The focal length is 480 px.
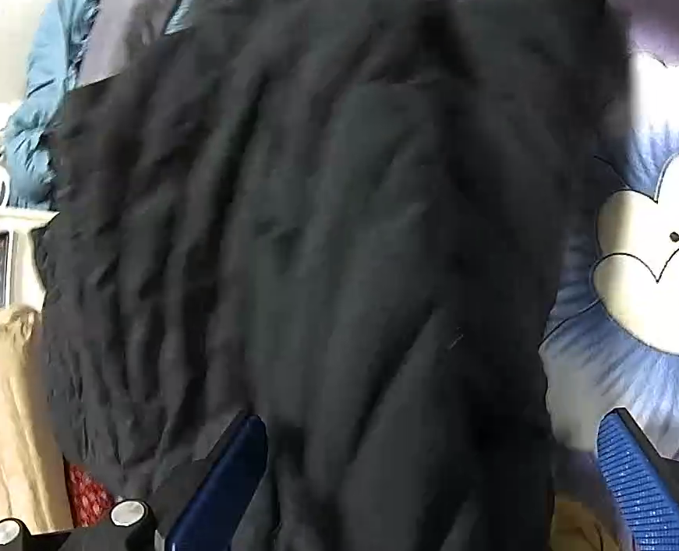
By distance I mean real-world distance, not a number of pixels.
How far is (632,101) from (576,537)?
161 millimetres

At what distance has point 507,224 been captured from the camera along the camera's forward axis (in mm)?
123

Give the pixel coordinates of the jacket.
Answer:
(352,260)

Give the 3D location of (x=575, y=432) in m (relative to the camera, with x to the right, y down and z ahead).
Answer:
(0.081, 0.056, 0.146)

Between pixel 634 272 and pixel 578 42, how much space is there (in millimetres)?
79

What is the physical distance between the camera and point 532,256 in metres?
0.122

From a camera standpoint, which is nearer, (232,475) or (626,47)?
(232,475)

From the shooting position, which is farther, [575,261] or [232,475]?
[575,261]

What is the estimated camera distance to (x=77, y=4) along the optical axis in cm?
140.5

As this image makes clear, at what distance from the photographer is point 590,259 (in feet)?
0.483

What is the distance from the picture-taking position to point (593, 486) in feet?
0.451

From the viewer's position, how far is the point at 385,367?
11.0 centimetres

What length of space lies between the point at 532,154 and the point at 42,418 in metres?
0.689

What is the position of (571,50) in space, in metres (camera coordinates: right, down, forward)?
(0.069, -0.072, 0.124)

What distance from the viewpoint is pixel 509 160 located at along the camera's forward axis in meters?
0.124

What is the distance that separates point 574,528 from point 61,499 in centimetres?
67.2

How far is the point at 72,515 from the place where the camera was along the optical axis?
0.550 meters
